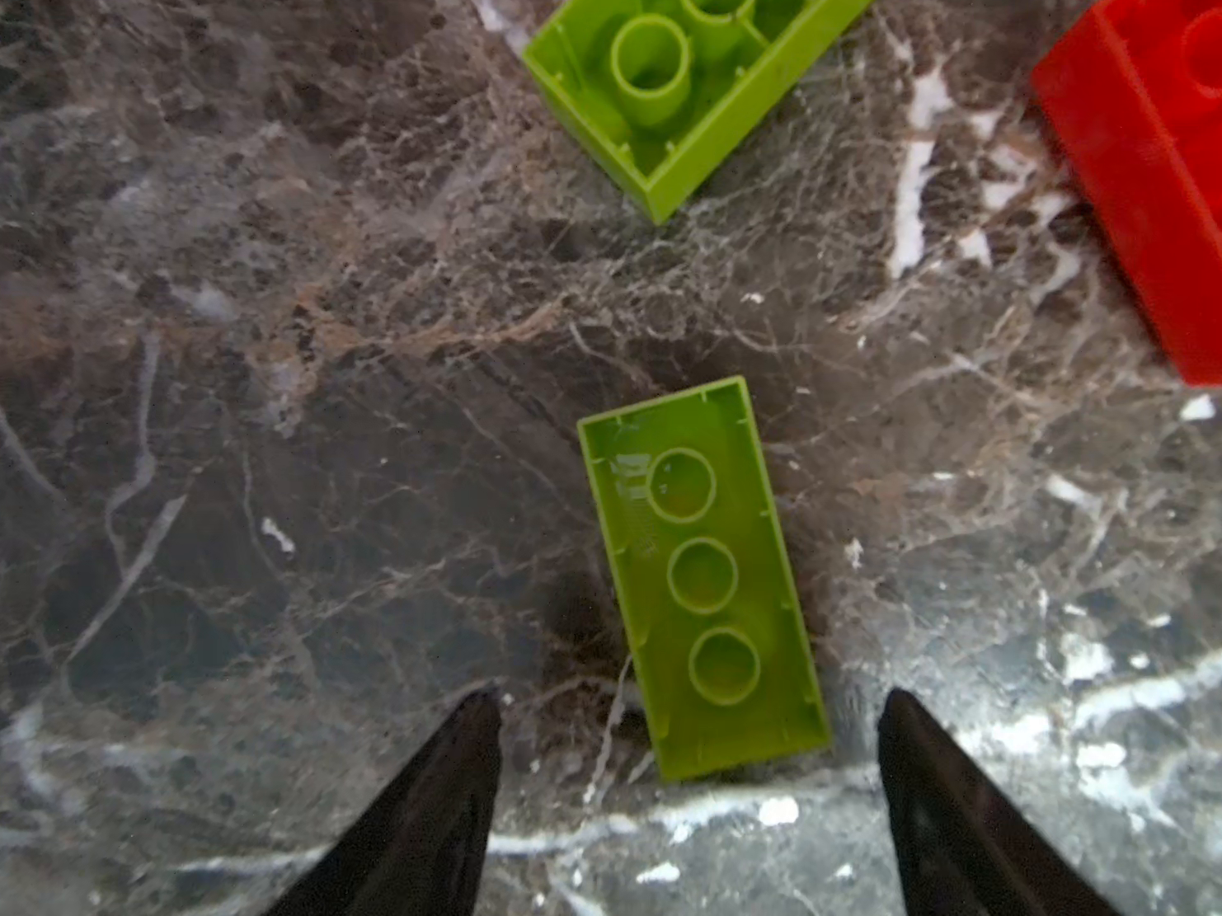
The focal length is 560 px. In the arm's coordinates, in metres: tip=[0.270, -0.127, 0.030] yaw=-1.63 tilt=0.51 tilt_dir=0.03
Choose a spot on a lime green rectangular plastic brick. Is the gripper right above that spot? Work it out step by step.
Lime green rectangular plastic brick: pixel (674, 457)
Where the gripper would land: (681, 684)
Gap right in the image ≈ -0.001 m
Gap up in the image ≈ 0.042 m
Image right, in the arm's axes = (cos(yaw), sin(yaw)) = (cos(-1.63), sin(-1.63)) = (-0.059, -0.998)
Image up, in the arm's axes = (-sin(yaw), cos(yaw)) = (0.998, -0.059)
Move = gap right * image right + gap up * image up = -0.001 * (-0.059, -0.998) + 0.042 * (0.998, -0.059) = (0.042, -0.001) m
Goal = tip + move = (0.270, -0.127) + (0.042, -0.001) = (0.312, -0.128) m
Length of the move = sqrt(0.042^2 + (-0.001)^2) = 0.042 m
Lined up (within 0.02 m)? 0.042 >= 0.02, so no
